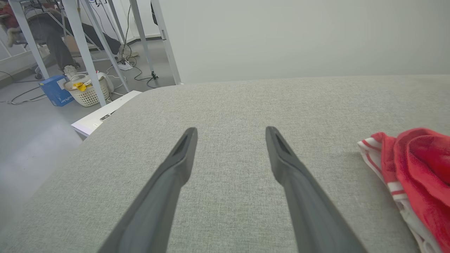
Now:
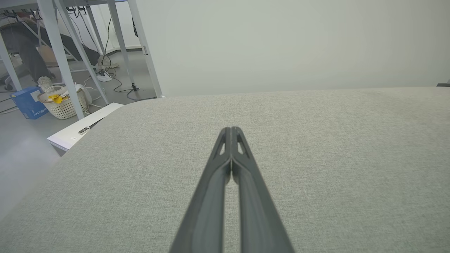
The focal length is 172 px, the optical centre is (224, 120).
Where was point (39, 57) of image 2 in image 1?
[64, 47]
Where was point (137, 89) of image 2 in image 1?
[156, 77]
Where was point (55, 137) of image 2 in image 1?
[78, 124]
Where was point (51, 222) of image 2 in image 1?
[64, 216]
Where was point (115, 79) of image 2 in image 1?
[135, 68]
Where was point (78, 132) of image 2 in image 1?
[100, 119]
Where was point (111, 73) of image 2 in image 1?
[132, 62]
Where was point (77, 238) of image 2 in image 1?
[90, 236]
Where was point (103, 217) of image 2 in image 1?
[118, 214]
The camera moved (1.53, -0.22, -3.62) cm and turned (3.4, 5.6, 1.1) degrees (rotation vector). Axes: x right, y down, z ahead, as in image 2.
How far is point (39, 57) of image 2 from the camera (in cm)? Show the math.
Same point in image 1: (64, 47)
Lens distortion: too large to triangulate
Depth ~ 160.7 cm
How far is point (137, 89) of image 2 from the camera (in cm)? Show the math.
Same point in image 1: (156, 77)
Lens distortion: small
Without the rotation = (156, 77) rotated by (-3.4, -5.6, -1.1) degrees = (136, 88)
Disparity in x = 136 - 137 = -1 px, too small to triangulate
Depth ~ 148.1 cm
